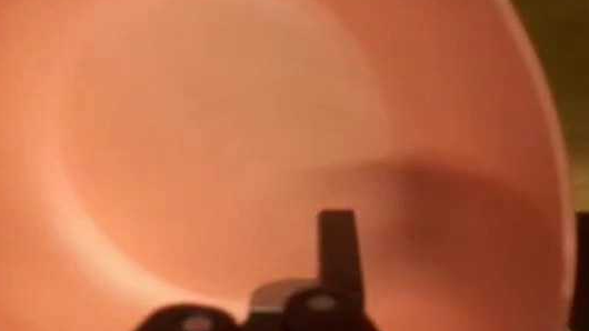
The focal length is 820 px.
From where the picture was taken, the surface at (325, 84) is about 20 centimeters away.
In terms of distance to the camera, between the surface at (457, 240) and the surface at (520, 194) the larger belongs to the surface at (457, 240).
The distance between the camera and the surface at (483, 313) comes out to 17 centimeters.
Comparing the surface at (239, 256) and the surface at (472, 7), the smaller distance from the camera belongs to the surface at (472, 7).
The real-world distance between the surface at (457, 240) and the surface at (239, 256) is approximately 6 centimeters.
From the viewpoint of this photo, the surface at (438, 43) is 17 centimeters away.
Measured point to point, the surface at (438, 43) and the surface at (325, 84) are 4 centimeters apart.
